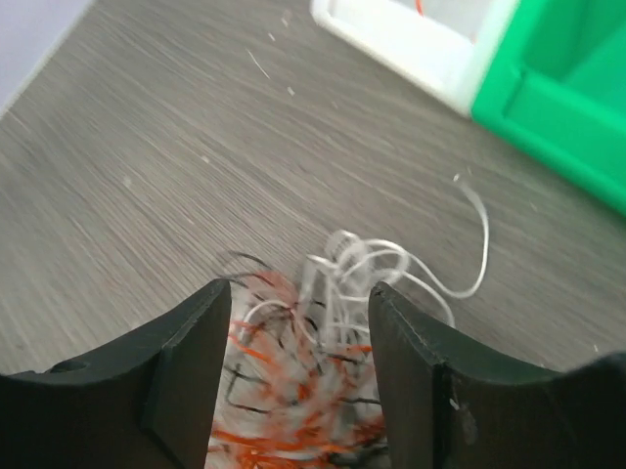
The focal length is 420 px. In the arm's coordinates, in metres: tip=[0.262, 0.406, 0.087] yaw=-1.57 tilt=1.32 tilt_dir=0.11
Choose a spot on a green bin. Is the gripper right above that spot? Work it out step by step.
Green bin: pixel (622, 88)
Where the gripper would land: (354, 331)
Gap right in the picture ≈ 0.138 m
Gap up in the picture ≈ 0.100 m
Picture right, in the arm's axes = (cos(yaw), sin(yaw)) = (cos(-1.57), sin(-1.57)) = (0.001, -1.000)
Picture up, in the arm's axes = (-sin(yaw), cos(yaw)) = (1.000, 0.001)
Move = gap right · picture right + gap up · picture up = 0.138 · (0.001, -1.000) + 0.100 · (1.000, 0.001) = (0.100, -0.138) m
Target = tip + move = (0.262, 0.406) + (0.100, -0.138) = (0.362, 0.268) m
Length of the move = √(0.100² + (-0.138)²) = 0.170 m
Lined up (within 0.02 m)? 0.170 ≥ 0.02, so no
